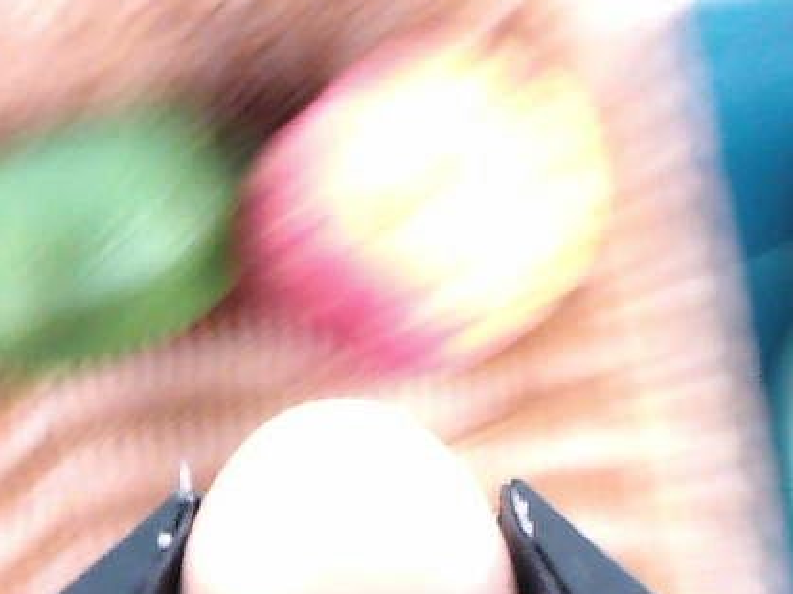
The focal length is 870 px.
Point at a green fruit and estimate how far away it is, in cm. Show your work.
Position in the image: (75, 248)
Edge pixels: (49, 134), (95, 358)
Span in pixels = sqrt((95 - 49)^2 + (358 - 134)^2) = 229 px
Physical span ≈ 5.3 cm
Distance from the camera = focal length * physical span / span in pixels = 870 * 5.3 / 229 = 20.1 cm
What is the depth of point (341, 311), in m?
0.178
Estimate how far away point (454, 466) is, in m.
0.109
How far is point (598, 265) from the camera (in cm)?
20.2
